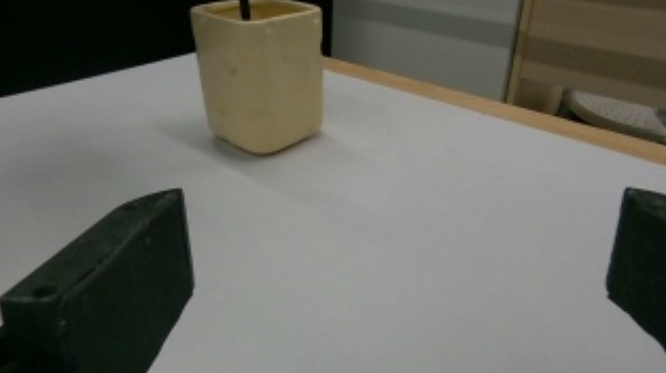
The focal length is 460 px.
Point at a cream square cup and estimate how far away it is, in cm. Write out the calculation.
Location: (259, 75)
Opposite edges: (200, 76), (321, 76)
Size in the image = 321 - 200 = 121 px
Real size: about 9.7 cm
Distance from the camera = focal length * real size / size in the image = 460 * 9.7 / 121 = 36.9 cm
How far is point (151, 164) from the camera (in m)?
0.367
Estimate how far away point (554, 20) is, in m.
1.388
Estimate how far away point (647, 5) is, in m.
1.219
